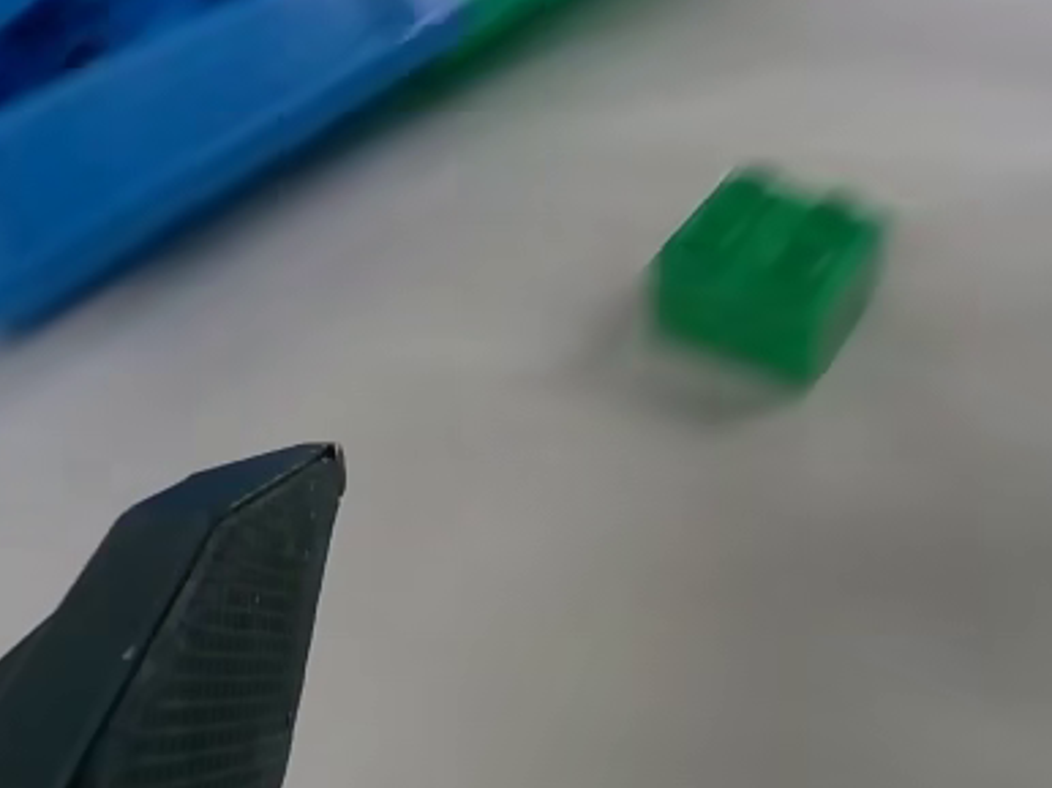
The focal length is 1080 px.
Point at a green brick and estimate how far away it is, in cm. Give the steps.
Pixel: (769, 274)
Opposite edges: (674, 235), (865, 307)
Span in the image = sqrt((865 - 674)**2 + (307 - 235)**2) = 204 px
True span ~ 3.7 cm
Distance = focal length * true span / span in the image = 1080 * 3.7 / 204 = 19.6 cm
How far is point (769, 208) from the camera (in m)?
0.20
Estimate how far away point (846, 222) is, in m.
0.20
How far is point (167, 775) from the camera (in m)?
0.07
